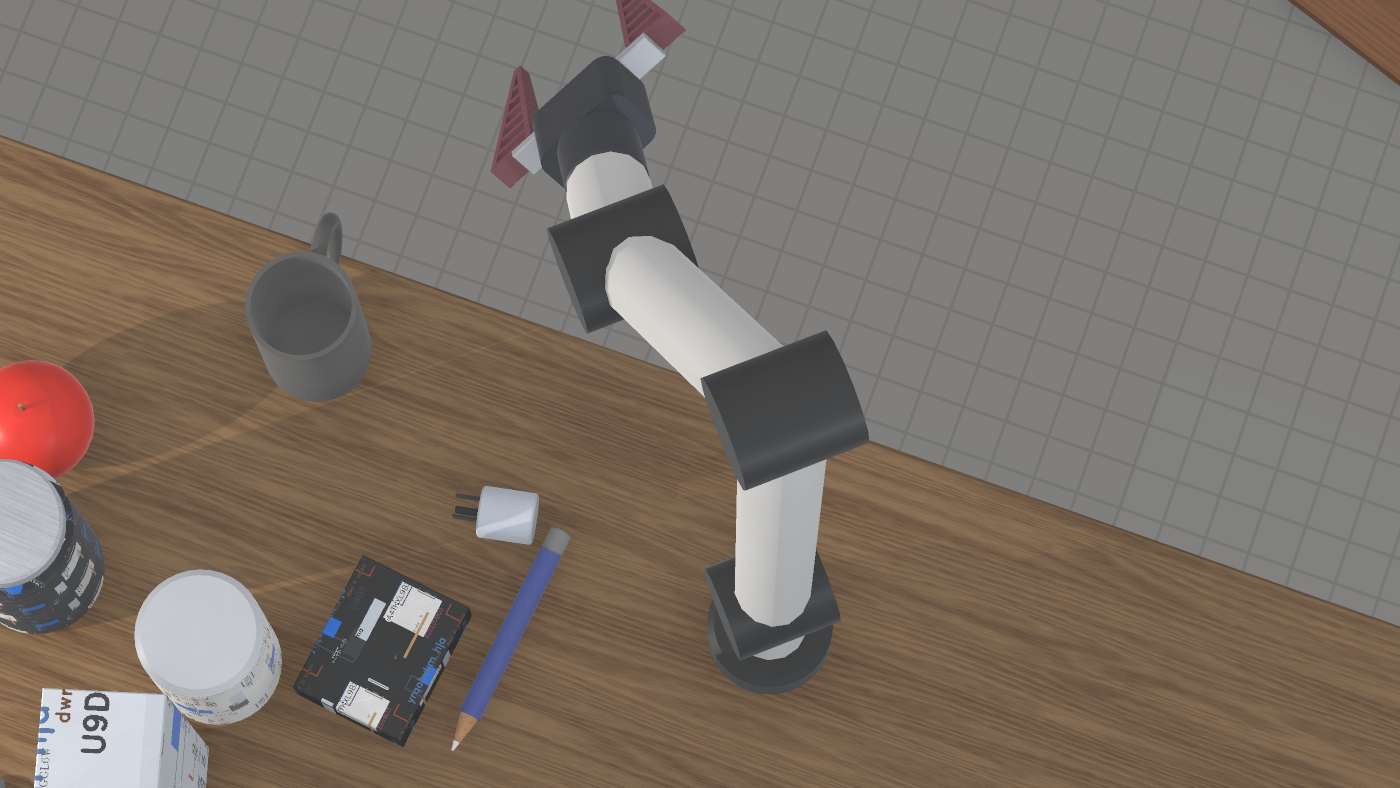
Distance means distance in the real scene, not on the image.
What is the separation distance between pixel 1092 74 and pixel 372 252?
602 mm

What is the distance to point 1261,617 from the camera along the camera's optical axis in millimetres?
2525

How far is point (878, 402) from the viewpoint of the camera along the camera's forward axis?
3.387 meters

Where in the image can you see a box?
(382, 651)

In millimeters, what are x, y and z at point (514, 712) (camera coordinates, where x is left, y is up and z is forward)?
(110, -189, 2514)

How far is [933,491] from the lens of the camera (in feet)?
8.345

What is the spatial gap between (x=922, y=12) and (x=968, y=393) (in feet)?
1.053

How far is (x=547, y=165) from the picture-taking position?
7.171 ft

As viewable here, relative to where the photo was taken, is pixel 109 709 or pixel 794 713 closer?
pixel 109 709

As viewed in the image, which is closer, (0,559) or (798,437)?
(798,437)

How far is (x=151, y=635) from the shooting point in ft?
7.920

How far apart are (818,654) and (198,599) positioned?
1.193 ft

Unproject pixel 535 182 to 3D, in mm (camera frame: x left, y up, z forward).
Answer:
(133, 171, 3430)

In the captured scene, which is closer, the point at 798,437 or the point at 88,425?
the point at 798,437

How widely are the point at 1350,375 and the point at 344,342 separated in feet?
3.869

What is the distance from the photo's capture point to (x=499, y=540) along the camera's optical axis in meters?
2.538

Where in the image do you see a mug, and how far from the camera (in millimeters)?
(310,319), 2565 millimeters

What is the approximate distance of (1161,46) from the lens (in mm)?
3454

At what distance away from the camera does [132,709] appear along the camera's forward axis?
91.01 inches
